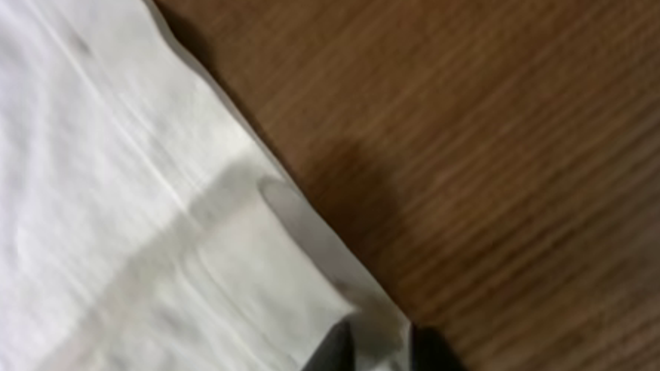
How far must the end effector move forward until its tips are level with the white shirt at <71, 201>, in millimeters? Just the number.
35

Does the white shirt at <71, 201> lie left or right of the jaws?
left

